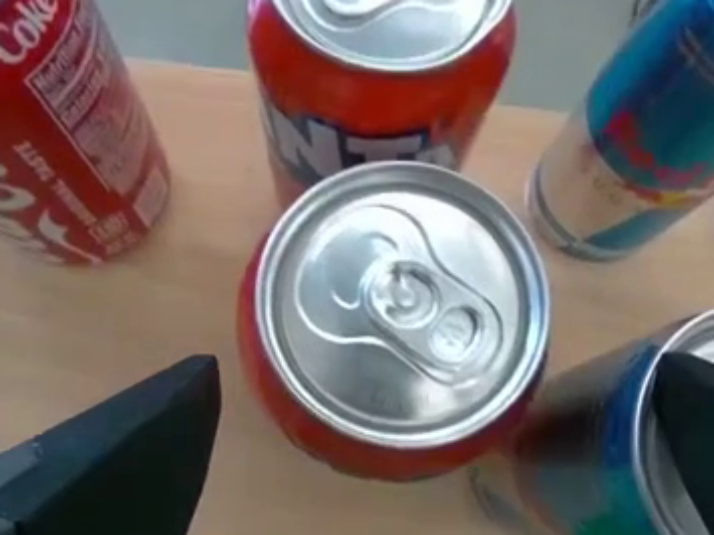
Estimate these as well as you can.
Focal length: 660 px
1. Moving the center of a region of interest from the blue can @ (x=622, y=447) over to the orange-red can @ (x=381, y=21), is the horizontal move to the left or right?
left
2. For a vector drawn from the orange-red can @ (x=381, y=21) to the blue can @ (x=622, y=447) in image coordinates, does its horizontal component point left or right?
right
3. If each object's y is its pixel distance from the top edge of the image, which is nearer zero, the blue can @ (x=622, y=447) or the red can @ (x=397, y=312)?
the red can
